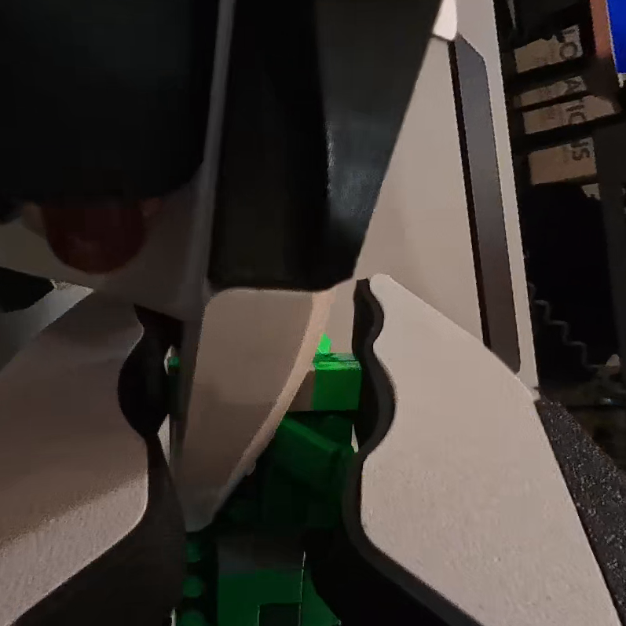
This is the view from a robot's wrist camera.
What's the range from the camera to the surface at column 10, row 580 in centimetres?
6.4 centimetres
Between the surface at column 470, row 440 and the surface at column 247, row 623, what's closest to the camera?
The surface at column 470, row 440
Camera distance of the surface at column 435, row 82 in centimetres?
40.2 centimetres
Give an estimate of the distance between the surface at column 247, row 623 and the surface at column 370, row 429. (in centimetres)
4.6 centimetres
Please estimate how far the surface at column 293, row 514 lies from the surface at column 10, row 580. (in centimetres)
5.5 centimetres
